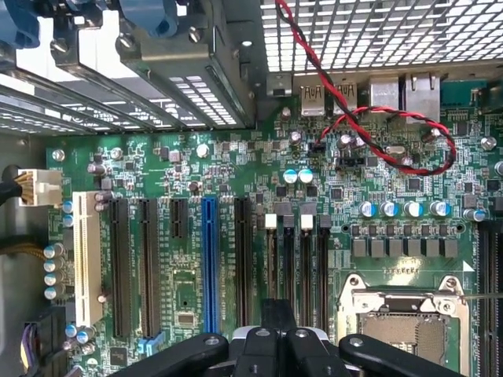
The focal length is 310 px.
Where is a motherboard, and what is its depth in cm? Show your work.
Location: (178, 229)
Edges: (49, 229), (479, 228)
Span in pixels = √((479 − 49)² + (229 − 228)²) = 430 px
Physical span ≈ 27.5 cm
Depth = focal length × physical span ÷ span in pixels = 310 × 27.5 ÷ 430 = 19.8 cm
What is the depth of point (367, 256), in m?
0.189
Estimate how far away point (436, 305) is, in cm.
18.0
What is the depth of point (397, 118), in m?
0.167
